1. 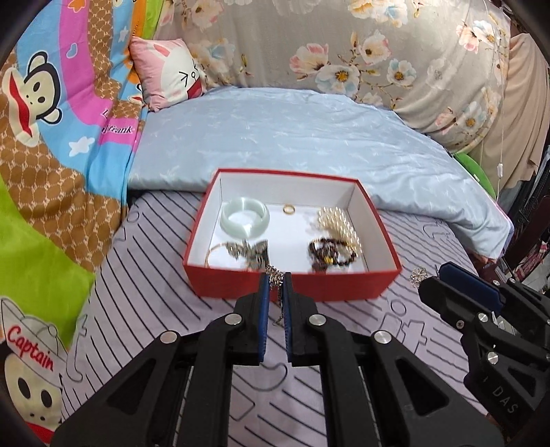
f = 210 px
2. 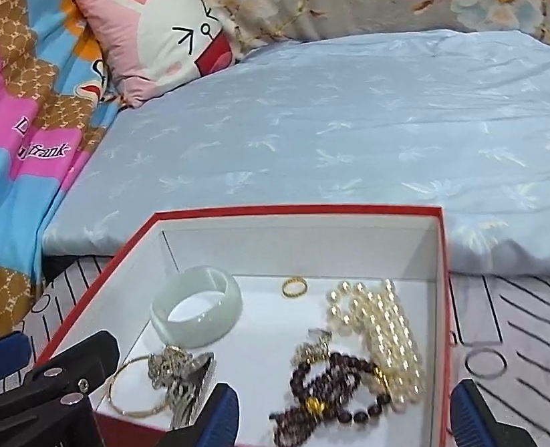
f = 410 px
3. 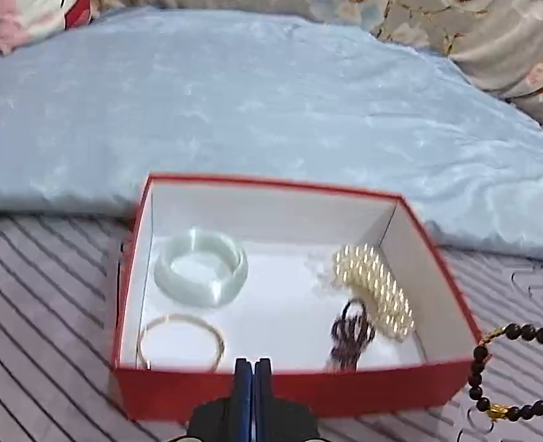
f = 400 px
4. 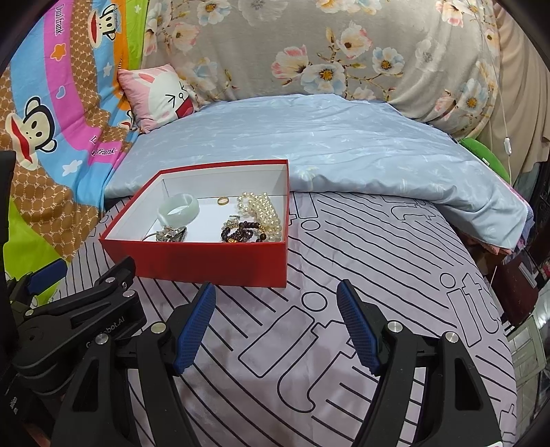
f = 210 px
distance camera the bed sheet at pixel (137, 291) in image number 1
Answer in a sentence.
The depth is 211 millimeters.
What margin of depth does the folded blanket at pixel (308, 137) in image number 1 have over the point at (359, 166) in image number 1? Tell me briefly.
Something like 86 millimeters.
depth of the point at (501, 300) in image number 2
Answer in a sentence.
It's roughly 258 millimeters from the lens.
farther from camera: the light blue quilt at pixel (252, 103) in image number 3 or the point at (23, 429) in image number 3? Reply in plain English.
The light blue quilt at pixel (252, 103) in image number 3, by depth.
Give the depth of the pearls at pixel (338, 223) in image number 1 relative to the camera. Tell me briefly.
306 millimeters from the camera.
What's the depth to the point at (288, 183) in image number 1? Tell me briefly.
Roughly 332 millimeters from the viewpoint.
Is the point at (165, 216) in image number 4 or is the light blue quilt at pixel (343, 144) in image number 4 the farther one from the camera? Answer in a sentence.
It's the light blue quilt at pixel (343, 144) in image number 4.
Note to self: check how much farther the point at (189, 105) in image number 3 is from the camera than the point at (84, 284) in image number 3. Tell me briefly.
Approximately 210 millimeters.
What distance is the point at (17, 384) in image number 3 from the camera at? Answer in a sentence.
It's 208 millimeters away.
